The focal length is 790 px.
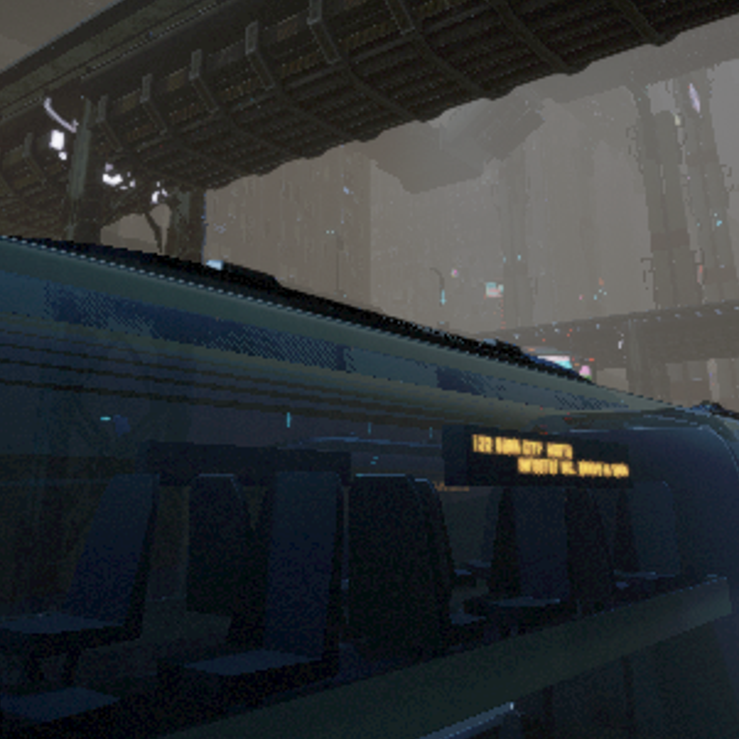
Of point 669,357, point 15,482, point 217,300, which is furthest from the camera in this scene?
point 669,357

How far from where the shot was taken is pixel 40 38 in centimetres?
3270

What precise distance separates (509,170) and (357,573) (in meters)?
65.8

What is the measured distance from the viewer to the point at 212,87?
12.4 m

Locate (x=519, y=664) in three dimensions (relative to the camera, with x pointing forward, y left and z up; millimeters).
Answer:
(3802, -654, -1240)

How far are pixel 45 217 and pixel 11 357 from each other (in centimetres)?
1066

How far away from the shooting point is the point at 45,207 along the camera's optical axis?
17187 mm

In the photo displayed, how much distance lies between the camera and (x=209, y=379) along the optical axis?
3390 cm

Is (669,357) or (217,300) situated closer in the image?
(217,300)

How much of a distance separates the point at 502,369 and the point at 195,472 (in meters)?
2.19

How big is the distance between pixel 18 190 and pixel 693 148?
175ft

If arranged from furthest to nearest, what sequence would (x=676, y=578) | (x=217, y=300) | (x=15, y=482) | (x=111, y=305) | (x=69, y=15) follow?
(x=69, y=15) > (x=15, y=482) > (x=676, y=578) > (x=217, y=300) > (x=111, y=305)

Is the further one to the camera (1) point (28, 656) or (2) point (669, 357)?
(2) point (669, 357)

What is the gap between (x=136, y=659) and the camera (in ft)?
52.6

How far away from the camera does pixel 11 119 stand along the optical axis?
1595 cm

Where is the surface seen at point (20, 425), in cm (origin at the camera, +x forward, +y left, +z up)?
(2752, 1186, -168)

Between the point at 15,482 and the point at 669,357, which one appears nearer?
the point at 15,482

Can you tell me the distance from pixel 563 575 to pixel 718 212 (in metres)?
57.9

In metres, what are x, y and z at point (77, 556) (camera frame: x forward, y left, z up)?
(29.11, 10.17, -6.13)

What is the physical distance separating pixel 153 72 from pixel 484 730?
11256 millimetres

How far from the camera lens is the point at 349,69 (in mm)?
11118

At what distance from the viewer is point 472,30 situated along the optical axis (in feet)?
32.9

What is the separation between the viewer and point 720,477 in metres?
7.49
